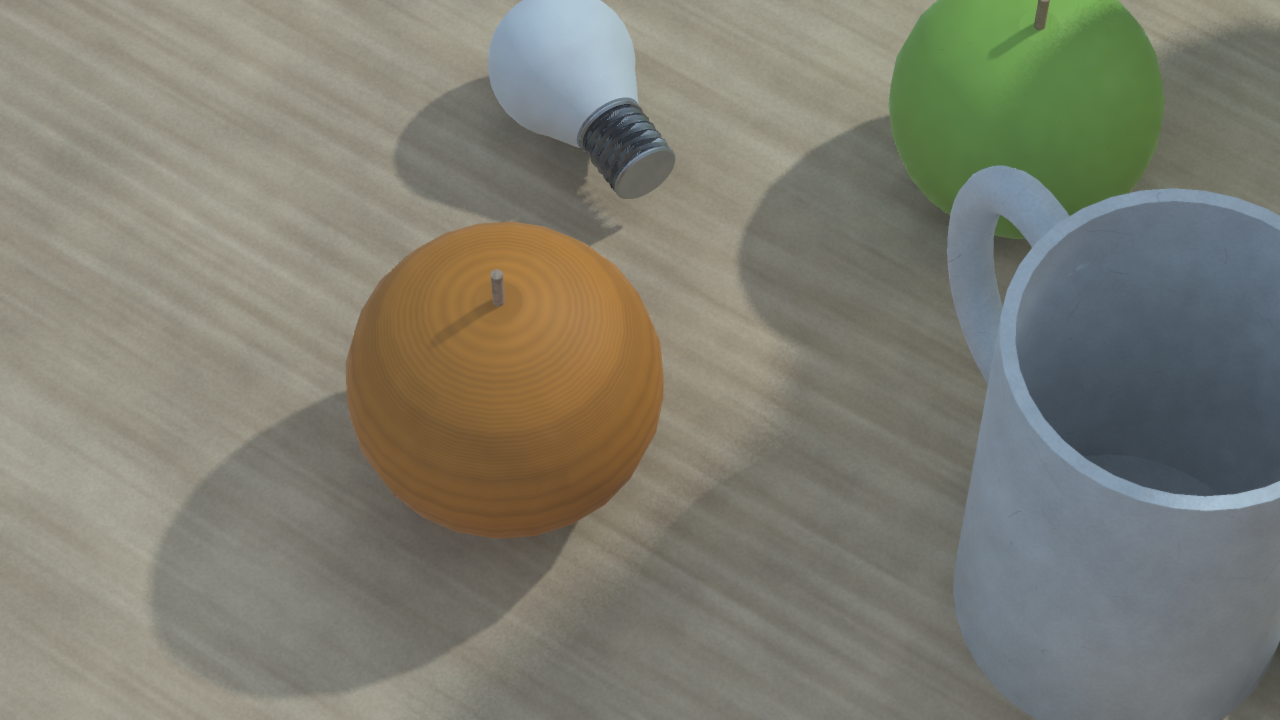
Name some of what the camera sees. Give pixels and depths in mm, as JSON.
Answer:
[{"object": "bulb", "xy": [579, 88], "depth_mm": 699}]

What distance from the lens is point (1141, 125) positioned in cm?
67.6

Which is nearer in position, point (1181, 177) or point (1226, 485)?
point (1226, 485)

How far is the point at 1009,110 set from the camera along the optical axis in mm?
666

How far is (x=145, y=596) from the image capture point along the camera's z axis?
0.662 meters

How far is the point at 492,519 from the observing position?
25.04 inches

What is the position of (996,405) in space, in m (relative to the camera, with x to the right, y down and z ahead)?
(0.068, 0.009, 0.583)

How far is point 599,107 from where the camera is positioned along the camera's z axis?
2.294 ft

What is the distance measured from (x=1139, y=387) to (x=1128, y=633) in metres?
0.071

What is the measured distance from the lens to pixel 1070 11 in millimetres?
674

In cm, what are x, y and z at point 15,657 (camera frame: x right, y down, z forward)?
(-13.4, 6.4, 65.5)

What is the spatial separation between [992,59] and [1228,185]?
8.3 centimetres

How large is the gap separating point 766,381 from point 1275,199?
131 mm

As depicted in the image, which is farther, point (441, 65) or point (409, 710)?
point (441, 65)

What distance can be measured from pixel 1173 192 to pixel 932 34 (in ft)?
0.343

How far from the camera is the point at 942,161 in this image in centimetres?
67.8

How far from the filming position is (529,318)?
62.6cm

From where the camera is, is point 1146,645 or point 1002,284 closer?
point 1146,645
